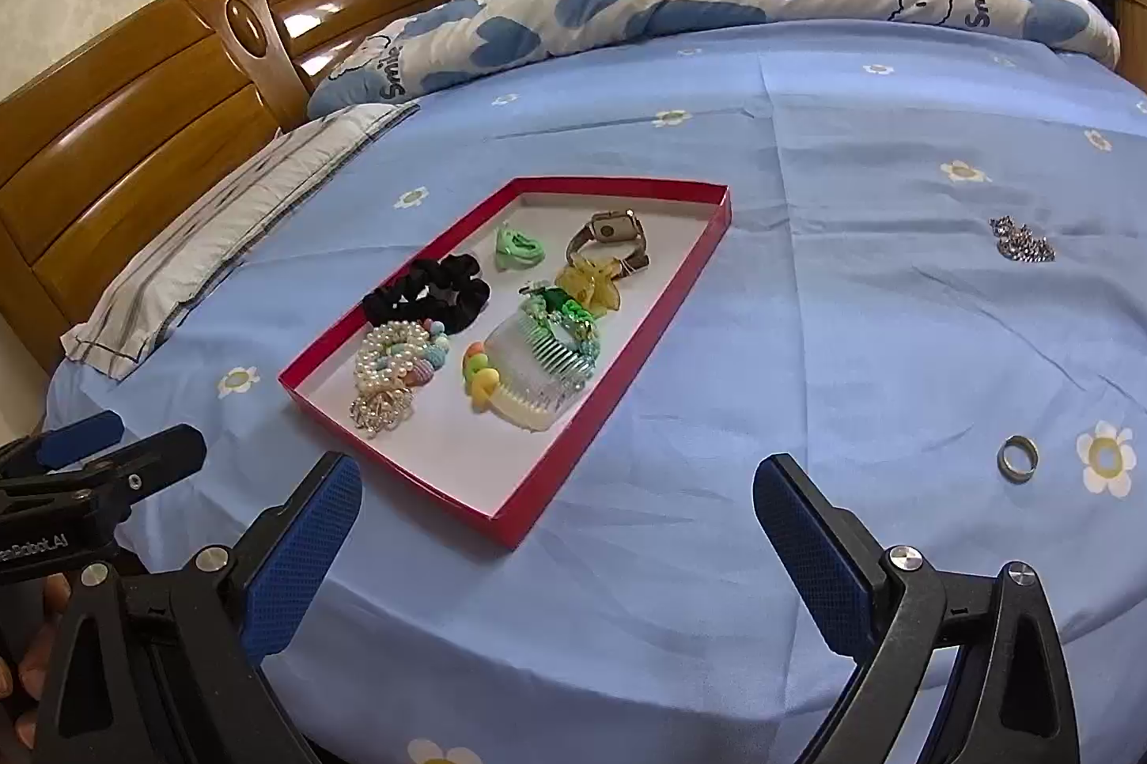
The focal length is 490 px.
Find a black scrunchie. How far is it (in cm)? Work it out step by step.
Pixel: (448, 293)
Opposite edges: (369, 294), (489, 294)
Span in pixels = 489 - 369 = 120 px
Real span: about 8.6 cm
Depth = focal length * real span / span in pixels = 490 * 8.6 / 120 = 35.1 cm
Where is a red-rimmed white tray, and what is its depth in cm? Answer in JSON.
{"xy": [493, 471], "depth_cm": 23.0}
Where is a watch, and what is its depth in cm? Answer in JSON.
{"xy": [620, 225], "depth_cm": 35.4}
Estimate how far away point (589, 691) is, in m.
0.132
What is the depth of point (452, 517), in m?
0.211
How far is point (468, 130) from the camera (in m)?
0.687
